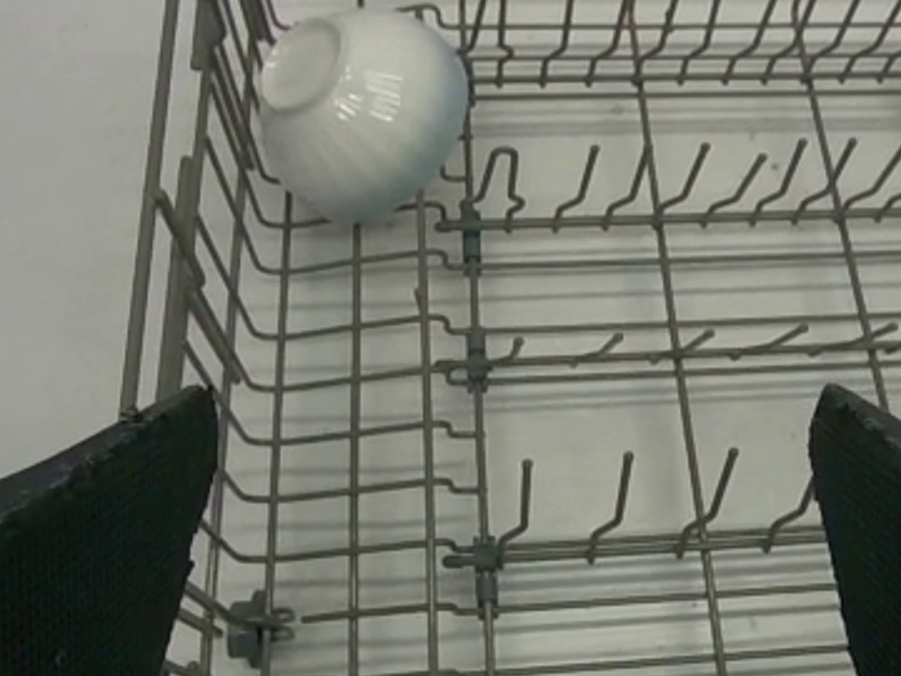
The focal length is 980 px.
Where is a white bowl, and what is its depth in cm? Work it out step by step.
Location: (359, 88)
Opposite edges: (282, 182), (432, 31)
Apparent span = sqrt((432 - 282)^2 + (182 - 31)^2) = 213 px
True span: about 11.0 cm
Depth = focal length * true span / apparent span = 980 * 11.0 / 213 = 50.6 cm
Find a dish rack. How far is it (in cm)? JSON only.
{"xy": [516, 584], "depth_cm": 48.5}
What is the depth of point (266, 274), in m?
0.542
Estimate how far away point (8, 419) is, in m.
0.518
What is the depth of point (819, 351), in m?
0.550
